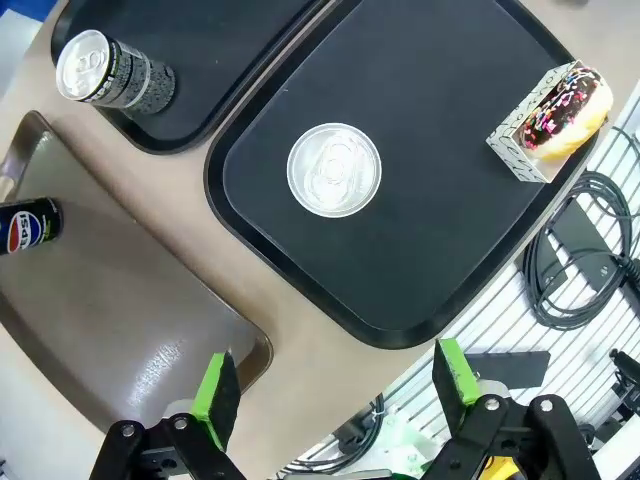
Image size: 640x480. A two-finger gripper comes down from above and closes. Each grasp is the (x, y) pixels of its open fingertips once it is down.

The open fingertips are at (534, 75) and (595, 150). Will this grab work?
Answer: Yes

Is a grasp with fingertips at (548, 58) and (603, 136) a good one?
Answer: Yes

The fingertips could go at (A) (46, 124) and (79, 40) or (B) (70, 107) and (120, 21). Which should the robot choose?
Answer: B

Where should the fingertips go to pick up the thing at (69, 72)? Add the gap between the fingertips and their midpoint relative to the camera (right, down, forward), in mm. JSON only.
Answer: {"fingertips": [[86, 116], [124, 27]], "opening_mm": 74, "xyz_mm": [-162, -130, 215]}

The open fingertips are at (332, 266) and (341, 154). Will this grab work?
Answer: No

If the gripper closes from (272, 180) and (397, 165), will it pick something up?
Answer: Yes

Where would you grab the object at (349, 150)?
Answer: [[326, 226], [343, 113]]

